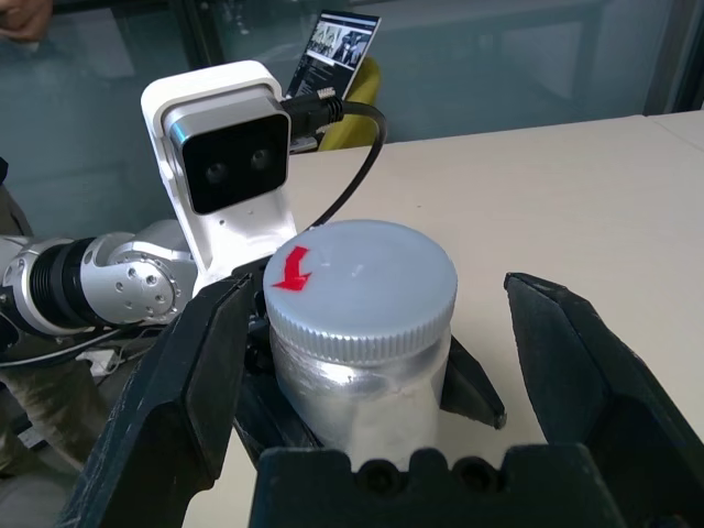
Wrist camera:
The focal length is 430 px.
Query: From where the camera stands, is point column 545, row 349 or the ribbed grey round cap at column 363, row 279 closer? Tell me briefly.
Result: I'd say point column 545, row 349.
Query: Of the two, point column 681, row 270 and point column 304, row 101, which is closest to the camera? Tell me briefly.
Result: Point column 304, row 101 is nearer the lens.
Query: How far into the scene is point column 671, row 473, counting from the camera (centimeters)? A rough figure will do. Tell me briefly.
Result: It's about 7 centimetres away.
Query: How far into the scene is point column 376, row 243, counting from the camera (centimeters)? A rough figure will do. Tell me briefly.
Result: I'd estimate 13 centimetres.
